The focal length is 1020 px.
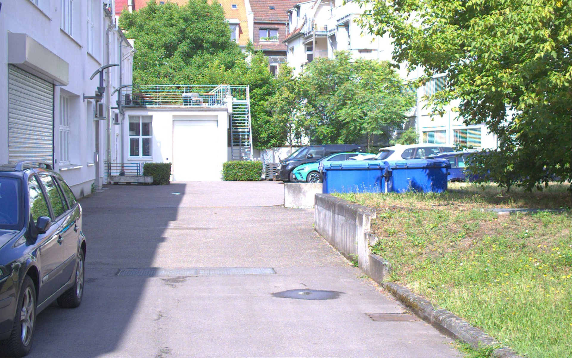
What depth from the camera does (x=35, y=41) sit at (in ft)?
65.3

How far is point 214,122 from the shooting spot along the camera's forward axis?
56579 mm

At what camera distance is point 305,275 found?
13999 mm

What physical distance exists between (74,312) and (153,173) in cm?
3650

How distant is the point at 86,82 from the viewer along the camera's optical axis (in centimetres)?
2995

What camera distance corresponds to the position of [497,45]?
14188 mm

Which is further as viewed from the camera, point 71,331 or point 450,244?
point 450,244

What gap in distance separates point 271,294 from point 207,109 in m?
44.2

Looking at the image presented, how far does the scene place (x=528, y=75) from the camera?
1272cm

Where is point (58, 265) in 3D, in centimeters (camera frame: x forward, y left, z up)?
(836, 185, -73)

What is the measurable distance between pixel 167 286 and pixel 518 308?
4742 millimetres

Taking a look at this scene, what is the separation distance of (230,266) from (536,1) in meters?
5.62

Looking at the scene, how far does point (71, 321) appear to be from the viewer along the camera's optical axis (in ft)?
31.8

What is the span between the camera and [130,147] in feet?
182

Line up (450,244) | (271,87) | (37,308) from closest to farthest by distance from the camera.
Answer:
(37,308)
(450,244)
(271,87)

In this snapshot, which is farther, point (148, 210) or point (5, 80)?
point (148, 210)

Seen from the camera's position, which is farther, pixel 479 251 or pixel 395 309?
pixel 479 251

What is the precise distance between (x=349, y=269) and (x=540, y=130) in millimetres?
3238

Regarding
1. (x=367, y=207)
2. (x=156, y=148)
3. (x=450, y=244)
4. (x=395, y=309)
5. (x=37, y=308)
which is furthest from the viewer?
(x=156, y=148)

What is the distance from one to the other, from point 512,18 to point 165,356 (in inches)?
336

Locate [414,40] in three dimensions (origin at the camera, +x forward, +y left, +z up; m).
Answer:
(14.59, -1.87, 1.91)

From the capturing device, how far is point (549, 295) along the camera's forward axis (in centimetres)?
1037

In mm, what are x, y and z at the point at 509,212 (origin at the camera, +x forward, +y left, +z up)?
(14909, -3295, -533)
